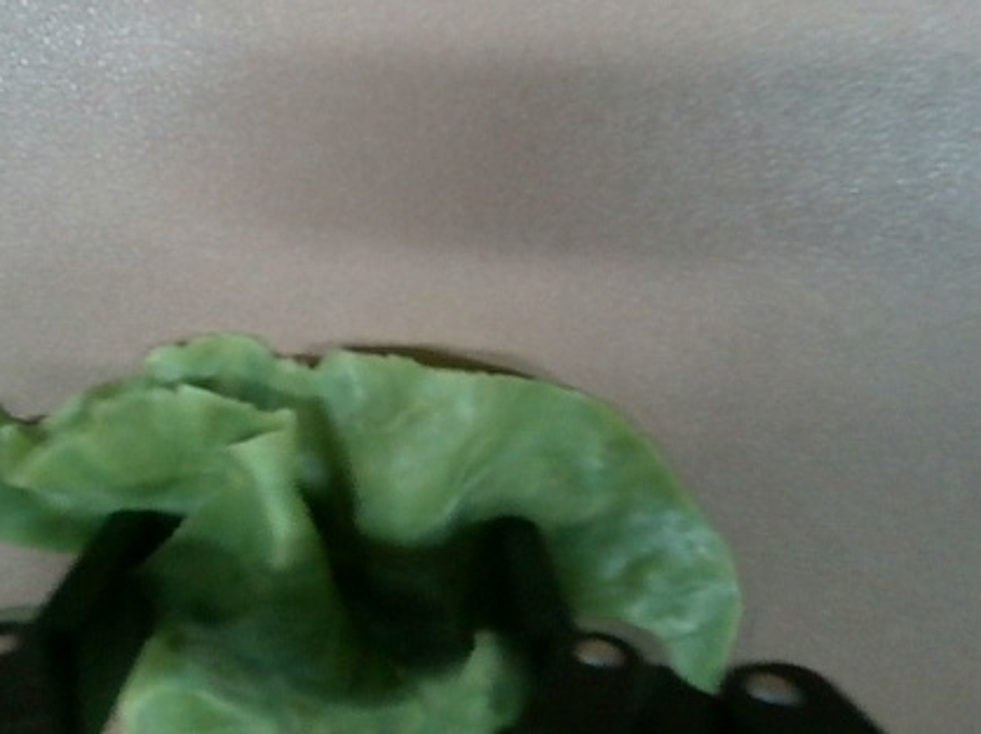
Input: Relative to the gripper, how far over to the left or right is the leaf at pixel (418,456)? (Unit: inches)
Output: 0.7 in to the right
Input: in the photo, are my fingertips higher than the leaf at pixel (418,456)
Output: no
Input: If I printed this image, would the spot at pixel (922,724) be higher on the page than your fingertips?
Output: no
